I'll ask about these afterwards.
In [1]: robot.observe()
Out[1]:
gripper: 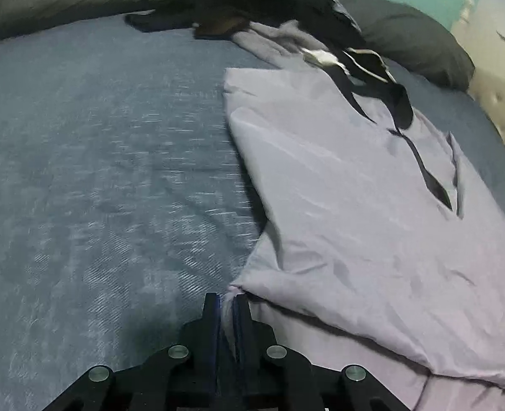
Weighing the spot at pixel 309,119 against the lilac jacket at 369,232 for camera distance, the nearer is the lilac jacket at 369,232.
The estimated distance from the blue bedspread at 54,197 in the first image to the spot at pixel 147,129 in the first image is 10.4 centimeters.
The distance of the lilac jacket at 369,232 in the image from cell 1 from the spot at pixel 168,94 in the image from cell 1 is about 24.2 centimeters.
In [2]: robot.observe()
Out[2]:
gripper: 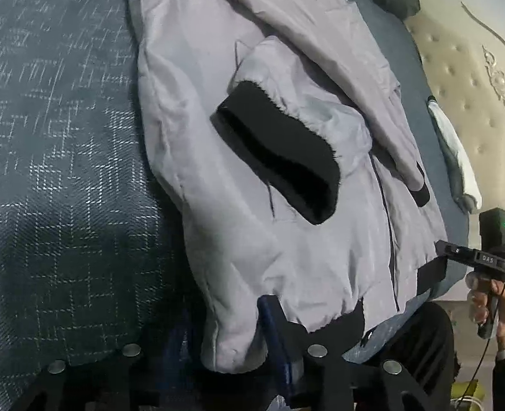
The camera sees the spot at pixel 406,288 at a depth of 25.5 centimeters.
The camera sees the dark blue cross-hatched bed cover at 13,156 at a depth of 7.2 centimeters.
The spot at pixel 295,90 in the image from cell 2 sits 18.8 centimeters from the camera.
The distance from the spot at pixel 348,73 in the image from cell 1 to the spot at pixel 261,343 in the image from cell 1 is 52.4 centimeters.
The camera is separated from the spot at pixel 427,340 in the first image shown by 10.8 centimeters.
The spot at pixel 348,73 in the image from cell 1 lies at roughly 44.9 centimeters from the camera.
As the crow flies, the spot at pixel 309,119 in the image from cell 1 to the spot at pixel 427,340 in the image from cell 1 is 19.1 centimeters.
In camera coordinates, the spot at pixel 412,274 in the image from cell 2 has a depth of 26.7 centimeters.
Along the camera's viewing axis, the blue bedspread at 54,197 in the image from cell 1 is 15.3 centimeters out.
